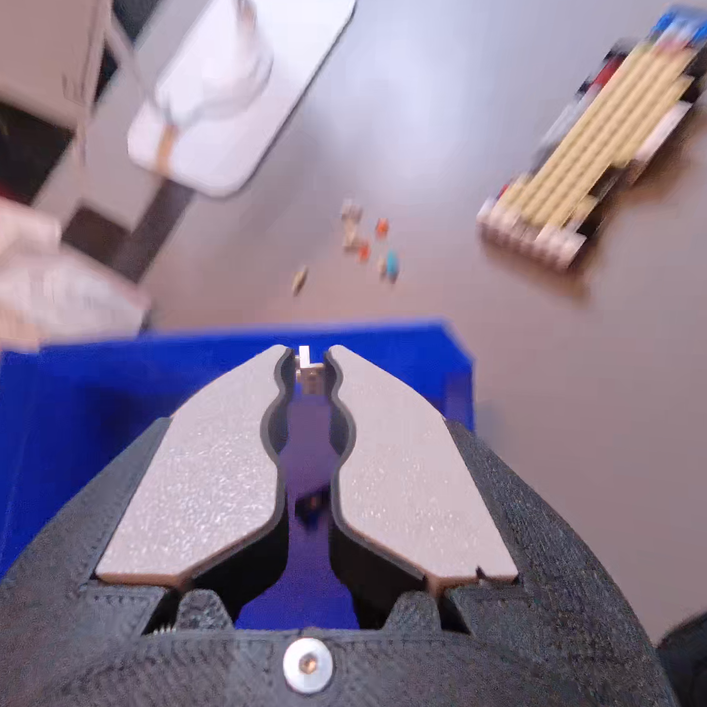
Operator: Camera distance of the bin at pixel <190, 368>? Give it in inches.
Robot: 10.4 inches.
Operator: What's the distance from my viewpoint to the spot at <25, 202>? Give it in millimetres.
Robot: 1597 millimetres.
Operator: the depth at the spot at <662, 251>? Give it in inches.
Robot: 10.9 inches.
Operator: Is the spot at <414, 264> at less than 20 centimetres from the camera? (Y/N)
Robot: N.
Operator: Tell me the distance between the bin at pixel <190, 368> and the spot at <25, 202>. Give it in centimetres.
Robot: 192.1 centimetres.
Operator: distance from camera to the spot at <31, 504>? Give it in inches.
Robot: 10.2 inches.
